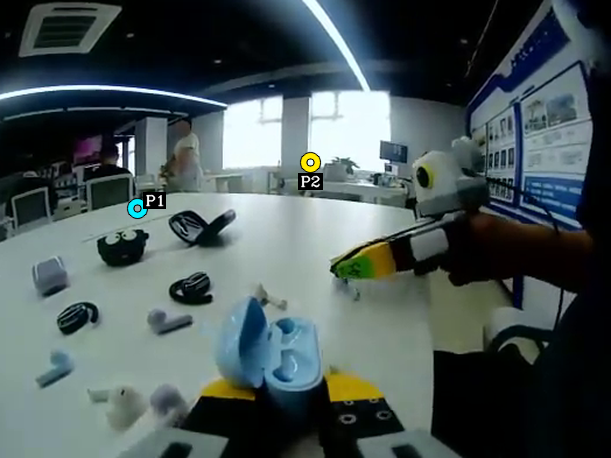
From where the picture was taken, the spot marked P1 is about 0.71m away.
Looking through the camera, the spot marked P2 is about 4.81m away.
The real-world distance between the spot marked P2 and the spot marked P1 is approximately 4.34m.
